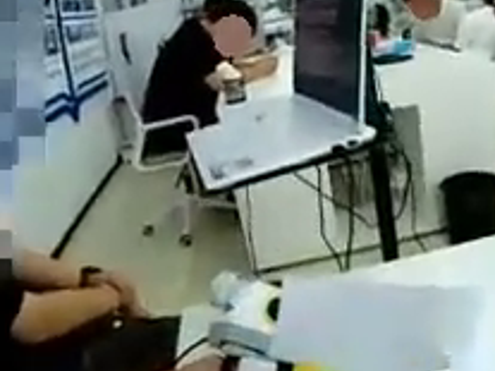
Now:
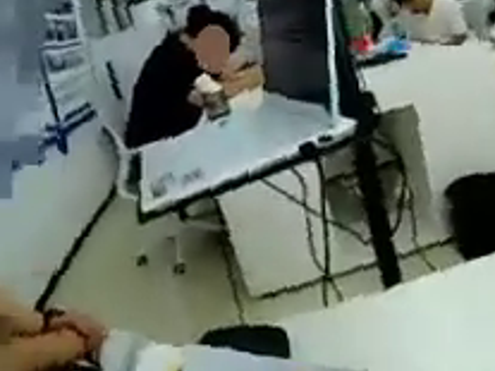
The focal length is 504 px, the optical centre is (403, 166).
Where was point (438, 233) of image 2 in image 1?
[433, 222]
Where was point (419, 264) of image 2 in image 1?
[415, 247]
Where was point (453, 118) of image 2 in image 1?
[452, 120]
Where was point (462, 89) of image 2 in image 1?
[463, 95]
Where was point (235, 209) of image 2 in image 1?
[254, 190]
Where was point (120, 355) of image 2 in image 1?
[224, 288]
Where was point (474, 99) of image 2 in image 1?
[473, 104]
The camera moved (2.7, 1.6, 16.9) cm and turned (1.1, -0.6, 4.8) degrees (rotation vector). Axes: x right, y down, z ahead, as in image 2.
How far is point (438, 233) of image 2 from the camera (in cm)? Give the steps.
In image 1: (433, 222)
Lens distortion: small
Corrected for the turn = (433, 222) rotated by (-1.1, 0.6, -4.8) degrees = (443, 229)
Shift in x = 443 - 438 = 5 px, too small to triangulate
Depth ≈ 208.2 cm
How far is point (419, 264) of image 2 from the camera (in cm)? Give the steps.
In image 1: (415, 247)
Lens distortion: small
Corrected for the turn = (415, 247) rotated by (-1.1, 0.6, -4.8) degrees = (427, 255)
Shift in y = 255 - 264 = -9 px, too small to triangulate
Depth ≈ 197.5 cm
